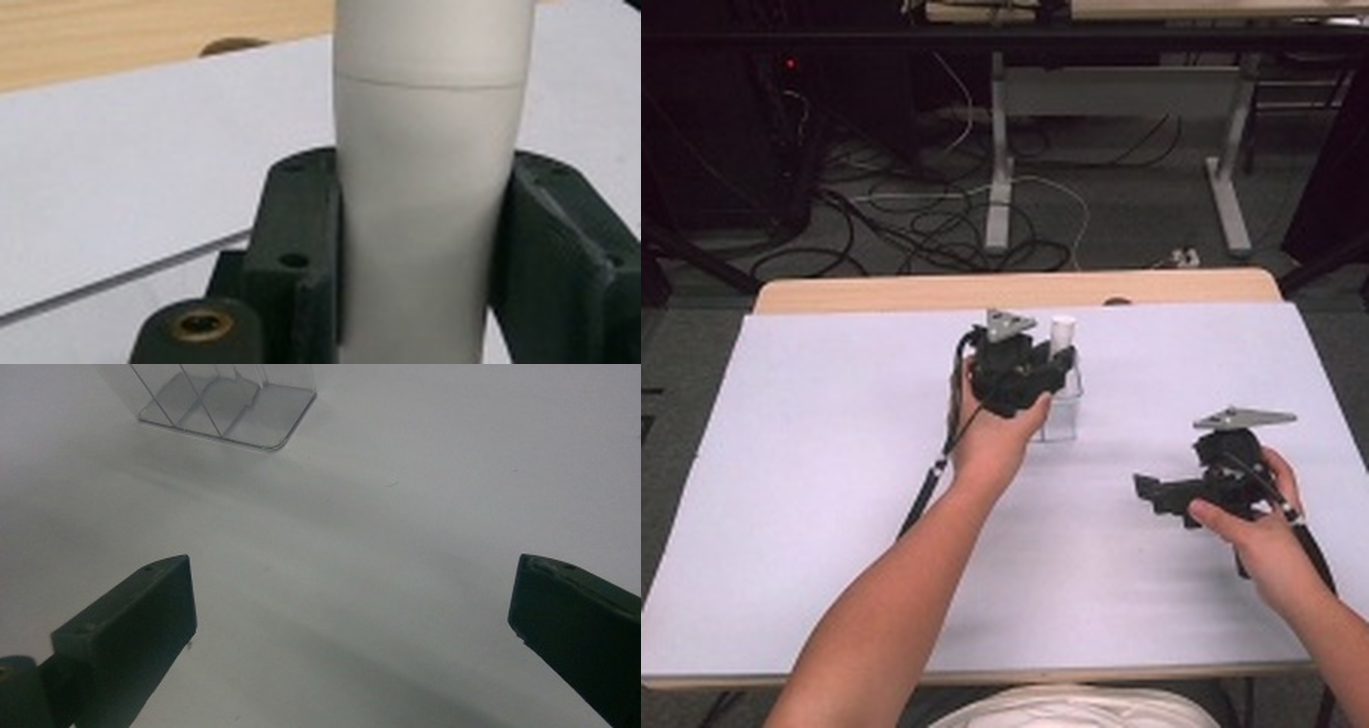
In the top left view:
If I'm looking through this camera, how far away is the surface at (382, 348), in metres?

around 0.10 metres

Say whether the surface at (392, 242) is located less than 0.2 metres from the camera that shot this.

yes

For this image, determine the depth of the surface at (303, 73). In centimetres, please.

around 34 centimetres

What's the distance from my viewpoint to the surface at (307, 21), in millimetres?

around 412 millimetres

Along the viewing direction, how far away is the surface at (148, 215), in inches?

around 10 inches

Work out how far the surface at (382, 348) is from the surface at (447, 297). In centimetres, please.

around 1 centimetre

